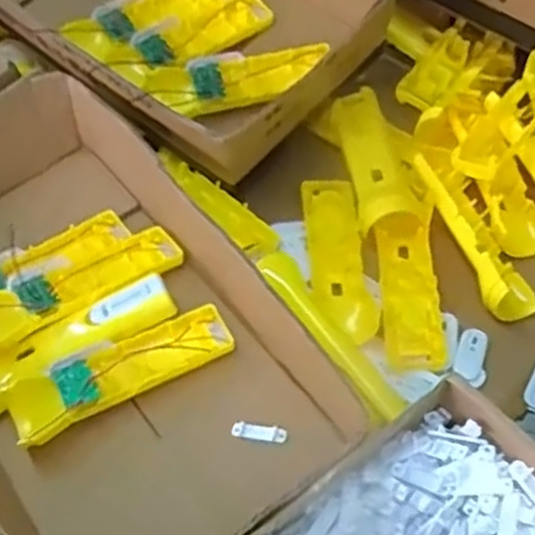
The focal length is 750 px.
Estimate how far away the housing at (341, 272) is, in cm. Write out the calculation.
Edges: (317, 181), (356, 344)
Real size ~ 13.2 cm
Apparent size = sqrt((356 - 317)**2 + (344 - 181)**2) = 168 px
Depth = focal length * real size / apparent size = 750 * 13.2 / 168 = 58.9 cm
